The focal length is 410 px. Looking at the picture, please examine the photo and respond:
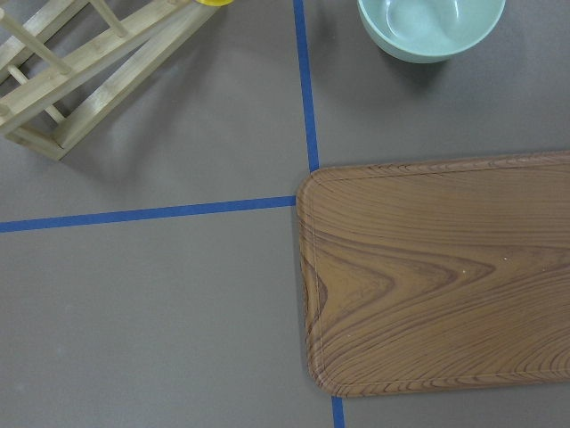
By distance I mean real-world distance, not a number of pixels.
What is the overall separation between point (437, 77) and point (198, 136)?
25.1 centimetres

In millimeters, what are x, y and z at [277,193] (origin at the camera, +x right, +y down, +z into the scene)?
(-8, -22, 413)

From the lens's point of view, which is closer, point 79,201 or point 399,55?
point 399,55

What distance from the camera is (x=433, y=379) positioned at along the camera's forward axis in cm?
38.5

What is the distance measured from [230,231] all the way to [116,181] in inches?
4.95

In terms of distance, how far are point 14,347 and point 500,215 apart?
0.489m

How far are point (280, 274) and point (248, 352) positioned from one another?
0.265ft

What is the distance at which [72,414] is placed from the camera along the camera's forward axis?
1.298 ft

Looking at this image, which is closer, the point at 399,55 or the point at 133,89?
the point at 399,55

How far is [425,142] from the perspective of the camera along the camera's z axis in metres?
0.414

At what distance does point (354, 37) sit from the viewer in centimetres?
42.6

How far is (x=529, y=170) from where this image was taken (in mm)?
400

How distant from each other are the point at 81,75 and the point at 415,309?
1.185 feet

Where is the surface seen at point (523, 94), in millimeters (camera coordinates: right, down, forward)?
(240, -123, 416)

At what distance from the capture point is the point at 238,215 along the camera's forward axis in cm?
41.1

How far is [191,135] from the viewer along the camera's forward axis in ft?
1.377

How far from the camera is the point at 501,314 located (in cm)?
39.0

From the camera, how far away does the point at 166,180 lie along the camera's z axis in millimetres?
416

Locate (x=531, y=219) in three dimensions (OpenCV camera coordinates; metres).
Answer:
(0.236, 0.003, 0.397)

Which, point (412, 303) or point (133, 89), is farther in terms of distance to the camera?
point (133, 89)

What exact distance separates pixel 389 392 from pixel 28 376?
34.6 cm
